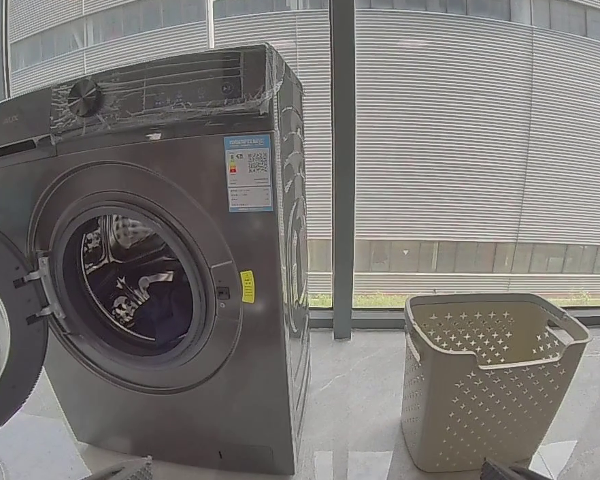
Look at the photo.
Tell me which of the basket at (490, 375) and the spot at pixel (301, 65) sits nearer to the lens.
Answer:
Of the basket at (490, 375) and the spot at pixel (301, 65), the one in front from the camera's view is the basket at (490, 375).
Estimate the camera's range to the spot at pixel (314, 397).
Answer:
The spot at pixel (314, 397) has a depth from the camera of 96.1 cm.
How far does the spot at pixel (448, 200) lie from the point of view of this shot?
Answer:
The range from the camera to the spot at pixel (448, 200) is 121.4 cm.
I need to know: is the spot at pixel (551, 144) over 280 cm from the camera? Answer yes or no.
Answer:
no
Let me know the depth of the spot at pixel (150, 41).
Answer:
The spot at pixel (150, 41) is at a depth of 117.8 cm.
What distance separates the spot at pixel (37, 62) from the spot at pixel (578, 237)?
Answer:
As the crow flies, the spot at pixel (37, 62) to the spot at pixel (578, 237) is 233.2 cm.
